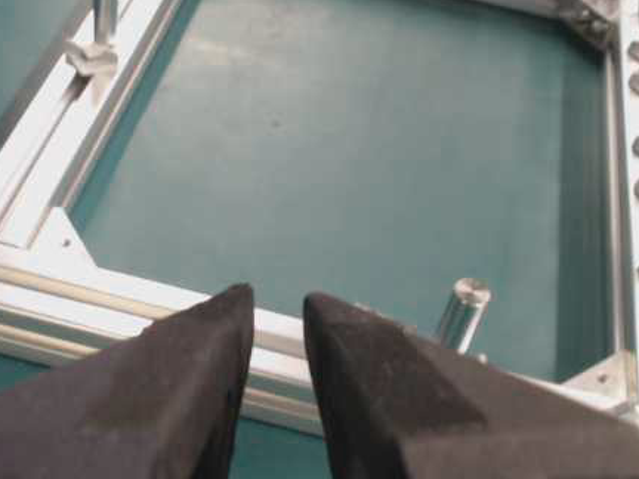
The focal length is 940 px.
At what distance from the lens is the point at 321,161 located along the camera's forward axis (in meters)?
0.467

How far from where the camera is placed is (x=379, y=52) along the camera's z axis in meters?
0.539

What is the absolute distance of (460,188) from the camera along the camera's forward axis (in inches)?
18.52

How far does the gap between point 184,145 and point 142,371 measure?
36.8 cm

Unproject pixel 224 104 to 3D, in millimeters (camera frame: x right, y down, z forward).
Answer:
(-49, -70, 486)

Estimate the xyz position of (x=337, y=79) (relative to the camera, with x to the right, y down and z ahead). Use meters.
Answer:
(0.010, -0.087, 0.516)

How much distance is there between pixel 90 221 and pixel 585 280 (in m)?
0.227

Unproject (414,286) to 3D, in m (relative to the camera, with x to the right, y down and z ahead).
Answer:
(0.042, 0.021, 0.419)

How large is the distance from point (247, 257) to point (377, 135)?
0.375 feet

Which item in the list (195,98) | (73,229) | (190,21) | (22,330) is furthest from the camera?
(190,21)

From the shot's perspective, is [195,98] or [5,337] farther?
[195,98]

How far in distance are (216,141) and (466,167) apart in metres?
0.127

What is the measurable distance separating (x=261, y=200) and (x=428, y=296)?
9.0 cm

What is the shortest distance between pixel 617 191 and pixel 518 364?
117 mm

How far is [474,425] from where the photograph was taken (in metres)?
0.083

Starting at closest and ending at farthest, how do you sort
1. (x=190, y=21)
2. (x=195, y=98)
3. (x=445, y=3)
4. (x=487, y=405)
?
1. (x=487, y=405)
2. (x=195, y=98)
3. (x=190, y=21)
4. (x=445, y=3)

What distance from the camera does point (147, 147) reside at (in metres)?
0.454

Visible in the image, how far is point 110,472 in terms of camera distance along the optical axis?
0.074 metres

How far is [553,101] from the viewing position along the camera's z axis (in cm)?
53.4

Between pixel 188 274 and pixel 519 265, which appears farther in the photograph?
pixel 519 265

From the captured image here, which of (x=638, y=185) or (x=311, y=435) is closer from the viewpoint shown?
(x=311, y=435)

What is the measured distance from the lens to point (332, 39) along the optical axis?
21.31 inches

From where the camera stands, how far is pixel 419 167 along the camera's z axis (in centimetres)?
47.6
